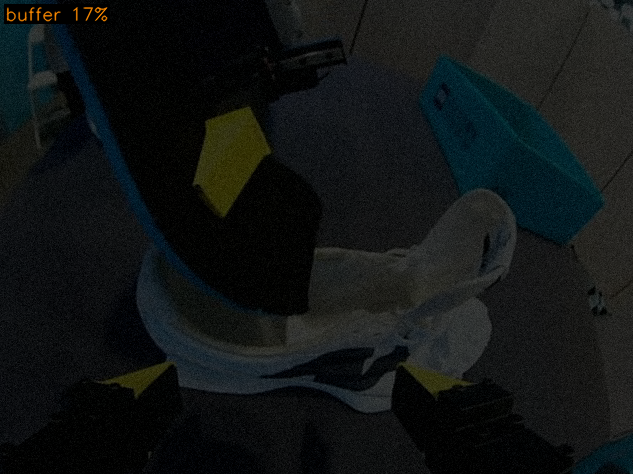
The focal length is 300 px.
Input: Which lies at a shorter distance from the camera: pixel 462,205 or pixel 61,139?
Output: pixel 462,205
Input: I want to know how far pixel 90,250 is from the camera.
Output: ~9.2 inches
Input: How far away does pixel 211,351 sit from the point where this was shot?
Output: ~5.5 inches
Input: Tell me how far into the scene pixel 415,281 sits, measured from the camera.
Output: ~7.1 inches
